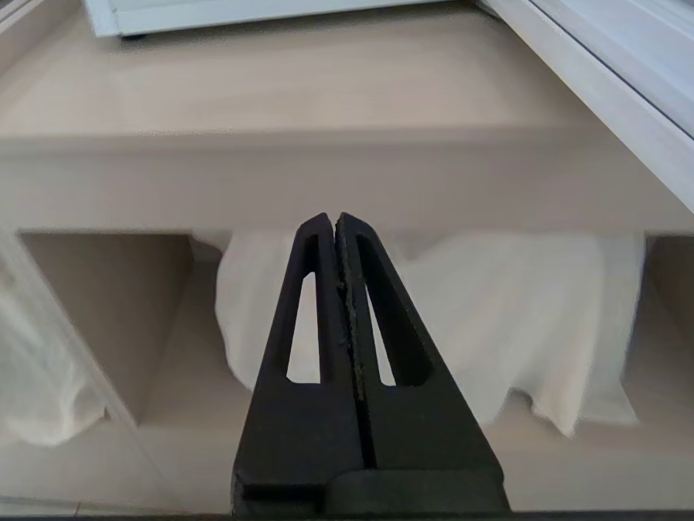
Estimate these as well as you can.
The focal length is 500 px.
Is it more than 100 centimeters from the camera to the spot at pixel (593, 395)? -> Nope
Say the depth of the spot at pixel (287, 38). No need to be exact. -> About 44 centimeters from the camera.
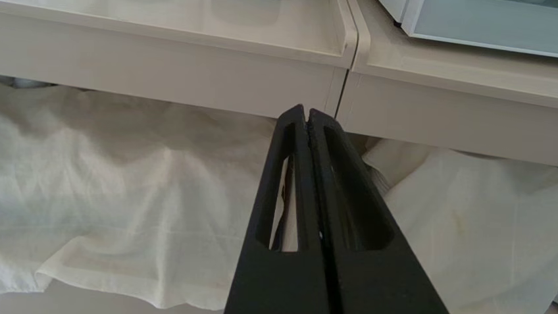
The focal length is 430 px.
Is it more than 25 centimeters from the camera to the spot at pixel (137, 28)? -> Yep
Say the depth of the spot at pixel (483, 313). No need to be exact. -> About 86 centimeters from the camera.
